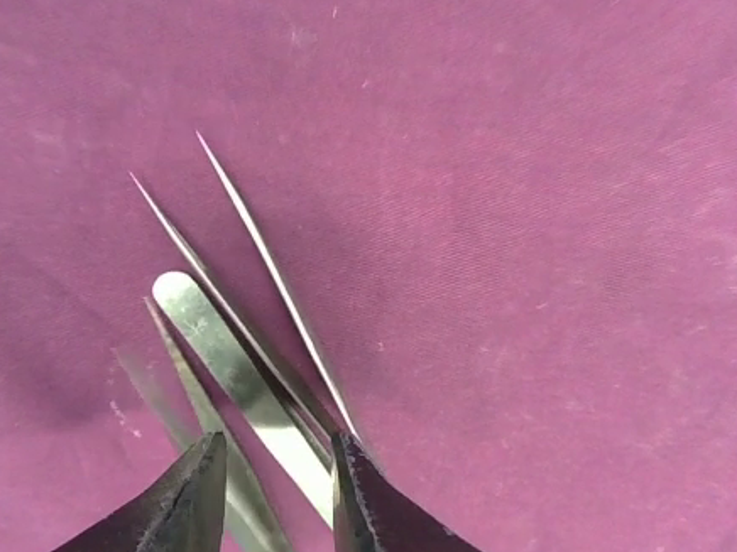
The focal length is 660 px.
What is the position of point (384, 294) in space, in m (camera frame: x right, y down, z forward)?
(0.003, 0.004, 0.149)

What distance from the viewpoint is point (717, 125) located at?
0.140 metres

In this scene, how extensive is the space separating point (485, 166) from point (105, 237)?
80mm

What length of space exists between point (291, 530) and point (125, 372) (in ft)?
0.220

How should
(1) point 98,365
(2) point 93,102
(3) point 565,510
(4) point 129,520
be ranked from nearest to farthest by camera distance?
1. (4) point 129,520
2. (2) point 93,102
3. (1) point 98,365
4. (3) point 565,510

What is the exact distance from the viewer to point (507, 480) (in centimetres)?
17.8

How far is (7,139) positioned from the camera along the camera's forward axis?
12.5 cm

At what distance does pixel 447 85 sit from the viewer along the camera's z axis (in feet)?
0.428

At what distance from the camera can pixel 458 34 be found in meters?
0.127

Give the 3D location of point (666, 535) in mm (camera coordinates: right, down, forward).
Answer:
(88, 77, 194)

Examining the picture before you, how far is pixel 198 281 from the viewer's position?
0.143 meters

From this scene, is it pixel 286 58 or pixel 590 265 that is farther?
pixel 590 265

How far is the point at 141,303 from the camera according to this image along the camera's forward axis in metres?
0.143

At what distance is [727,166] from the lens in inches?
5.68

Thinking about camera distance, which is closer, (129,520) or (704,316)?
(129,520)

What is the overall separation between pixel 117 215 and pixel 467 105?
0.074m

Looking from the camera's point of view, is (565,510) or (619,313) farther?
(565,510)

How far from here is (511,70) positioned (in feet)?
0.429

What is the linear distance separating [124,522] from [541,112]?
106 millimetres

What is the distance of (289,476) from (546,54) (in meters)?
0.116

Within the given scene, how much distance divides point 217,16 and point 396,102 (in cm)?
3.7

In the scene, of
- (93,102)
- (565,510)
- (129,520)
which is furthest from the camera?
(565,510)

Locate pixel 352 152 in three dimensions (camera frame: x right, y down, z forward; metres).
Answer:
(-0.003, -0.024, 0.134)
